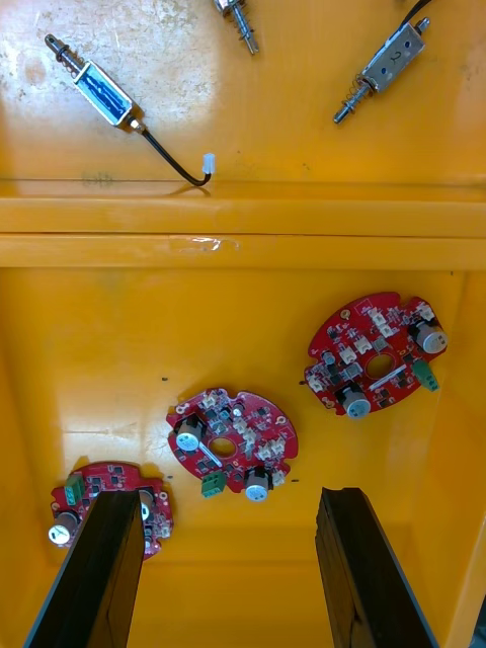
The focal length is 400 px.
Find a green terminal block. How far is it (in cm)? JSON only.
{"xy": [212, 484], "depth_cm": 28.8}
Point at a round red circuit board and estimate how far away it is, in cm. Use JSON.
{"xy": [248, 430], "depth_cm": 27.2}
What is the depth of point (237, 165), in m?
0.23
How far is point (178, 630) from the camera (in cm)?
29.2
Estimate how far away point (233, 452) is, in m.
0.29
